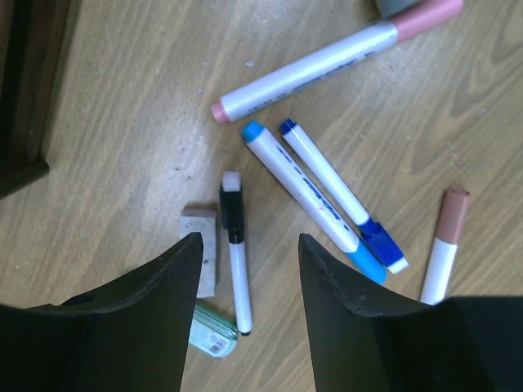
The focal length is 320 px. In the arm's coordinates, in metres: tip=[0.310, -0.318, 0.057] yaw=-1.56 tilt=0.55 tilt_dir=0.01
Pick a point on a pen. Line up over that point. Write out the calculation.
Pen: pixel (231, 200)
Going straight down, the gripper lands at: (252, 210)
Error right in the image: about -0.010 m
Error up in the image: about 0.010 m
Image right, in the arm's axes = (cos(yaw), sin(yaw)) = (cos(-1.56), sin(-1.56)) = (0.011, -1.000)
Image up, in the arm's axes = (-sin(yaw), cos(yaw)) = (1.000, 0.011)
Move = error right * image right + error up * image up = -0.010 * (0.011, -1.000) + 0.010 * (1.000, 0.011) = (0.010, 0.010) m
New position = tip + move = (0.310, -0.318) + (0.010, 0.010) = (0.320, -0.308) m
Distance to move = sqrt(0.010^2 + 0.010^2) = 0.014 m
Already lined up (within 0.02 m)? 0.014 < 0.02, so yes
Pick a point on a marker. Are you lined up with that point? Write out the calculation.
Marker: pixel (262, 143)
Going straight down, the gripper lands at: (252, 210)
Error right in the image: about 0.006 m
Error up in the image: about 0.040 m
Image right, in the arm's axes = (cos(yaw), sin(yaw)) = (cos(-1.56), sin(-1.56)) = (0.011, -1.000)
Image up, in the arm's axes = (-sin(yaw), cos(yaw)) = (1.000, 0.011)
Move = error right * image right + error up * image up = 0.006 * (0.011, -1.000) + 0.040 * (1.000, 0.011) = (0.040, -0.006) m
New position = tip + move = (0.310, -0.318) + (0.040, -0.006) = (0.350, -0.324) m
Distance to move = sqrt(0.040^2 + (-0.006)^2) = 0.040 m
Lined up (within 0.02 m)? 0.040 >= 0.02, so no
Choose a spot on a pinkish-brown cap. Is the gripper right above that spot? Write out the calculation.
Pinkish-brown cap: pixel (456, 199)
Going straight down, the gripper lands at: (252, 210)
Error right in the image: about 0.114 m
Error up in the image: about 0.009 m
Image right, in the arm's axes = (cos(yaw), sin(yaw)) = (cos(-1.56), sin(-1.56)) = (0.011, -1.000)
Image up, in the arm's axes = (-sin(yaw), cos(yaw)) = (1.000, 0.011)
Move = error right * image right + error up * image up = 0.114 * (0.011, -1.000) + 0.009 * (1.000, 0.011) = (0.010, -0.114) m
New position = tip + move = (0.310, -0.318) + (0.010, -0.114) = (0.320, -0.432) m
Distance to move = sqrt(0.010^2 + (-0.114)^2) = 0.114 m
Lined up (within 0.02 m)? 0.114 >= 0.02, so no
